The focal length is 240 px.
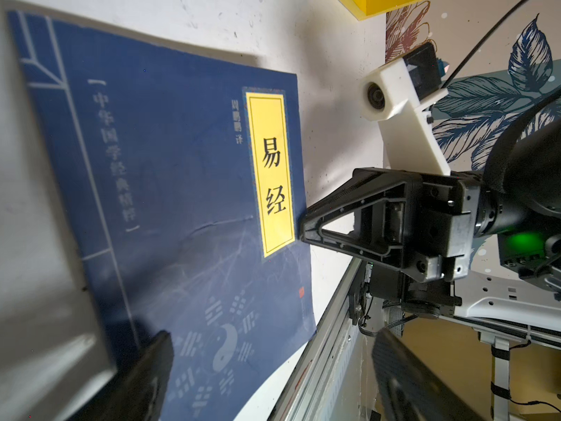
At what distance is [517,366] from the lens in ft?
2.19

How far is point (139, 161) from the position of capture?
85 mm

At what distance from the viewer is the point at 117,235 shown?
0.277 ft

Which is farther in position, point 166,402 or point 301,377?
point 301,377

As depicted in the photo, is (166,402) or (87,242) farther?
(166,402)

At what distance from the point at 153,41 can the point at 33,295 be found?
0.09 m

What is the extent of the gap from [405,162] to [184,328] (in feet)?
0.63

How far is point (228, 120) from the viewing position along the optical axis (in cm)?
11.5

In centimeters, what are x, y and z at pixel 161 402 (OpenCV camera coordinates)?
(-4.3, 6.5, 8.6)

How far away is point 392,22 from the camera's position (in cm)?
59.7

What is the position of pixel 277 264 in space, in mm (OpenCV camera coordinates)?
(-2, 34, 160)

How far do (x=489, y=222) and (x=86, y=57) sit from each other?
0.875 feet

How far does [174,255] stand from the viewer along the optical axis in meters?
0.10

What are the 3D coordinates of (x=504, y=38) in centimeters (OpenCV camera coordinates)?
(47.1, -33.9, 50.6)

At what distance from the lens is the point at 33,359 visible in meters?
0.07

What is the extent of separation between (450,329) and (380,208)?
851 millimetres

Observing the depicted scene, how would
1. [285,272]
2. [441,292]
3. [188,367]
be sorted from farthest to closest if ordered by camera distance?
1. [441,292]
2. [285,272]
3. [188,367]

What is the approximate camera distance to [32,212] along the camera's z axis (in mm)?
68

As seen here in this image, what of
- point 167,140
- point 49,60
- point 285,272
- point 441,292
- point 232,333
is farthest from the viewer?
point 441,292

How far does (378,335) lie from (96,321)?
10.7 cm

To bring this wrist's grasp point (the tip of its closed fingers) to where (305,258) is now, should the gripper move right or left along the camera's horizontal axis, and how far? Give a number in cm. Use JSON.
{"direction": "right", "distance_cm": 2.4}

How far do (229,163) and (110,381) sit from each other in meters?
0.09

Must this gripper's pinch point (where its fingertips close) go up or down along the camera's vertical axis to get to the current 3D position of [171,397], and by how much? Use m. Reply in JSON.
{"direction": "down", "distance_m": 0.031}

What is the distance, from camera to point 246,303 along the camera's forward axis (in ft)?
0.47

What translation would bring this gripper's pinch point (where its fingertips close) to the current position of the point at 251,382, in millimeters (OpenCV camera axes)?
(-15, 57, 62)

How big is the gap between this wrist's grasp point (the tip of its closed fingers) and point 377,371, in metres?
0.04

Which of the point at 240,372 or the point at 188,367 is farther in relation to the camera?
the point at 240,372
